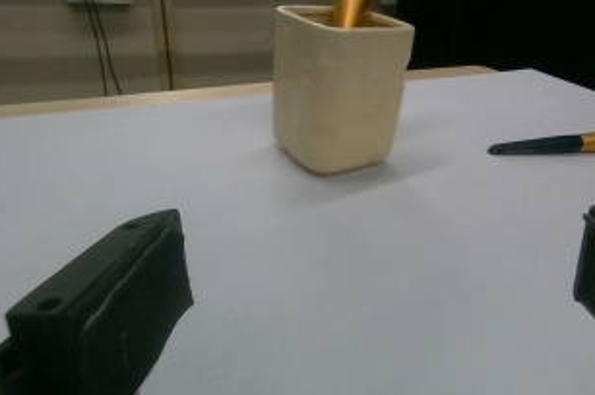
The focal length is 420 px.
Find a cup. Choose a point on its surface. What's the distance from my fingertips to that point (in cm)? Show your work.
Where the fingertips would meet: pixel (375, 225), depth ≈ 11.4 cm
Cup: pixel (340, 66), depth ≈ 27.2 cm
Forward = object depth - fingertip depth = 27.2 - 11.4 = 15.8 cm
Right of the fingertips ≈ -0.9 cm
Down from the fingertips ≈ -9.2 cm
Total distance = √(forward² + right² + down²) = √(15.8² + (-0.9)² + (-9.2)²) = 18.3 cm
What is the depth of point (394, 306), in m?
0.215
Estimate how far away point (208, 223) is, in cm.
25.8
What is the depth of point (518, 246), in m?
0.271
